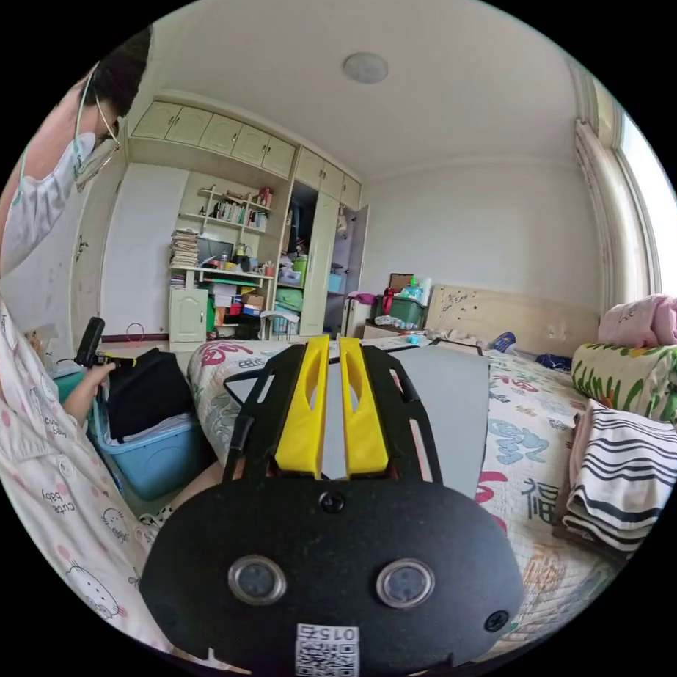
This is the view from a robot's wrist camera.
Query: the depth at the surface at (177,321)? Roughly is fine. Tell me briefly.
Result: Roughly 1.6 m.
Query: How far into the scene is the surface at (430,212), counting from the camera? Roughly is fine. Tell me briefly.
Result: About 2.1 m from the camera.
Query: Need to know the nearer one: the surface at (320,218) or the surface at (485,487). Tell me briefly.
Result: Closer: the surface at (485,487)
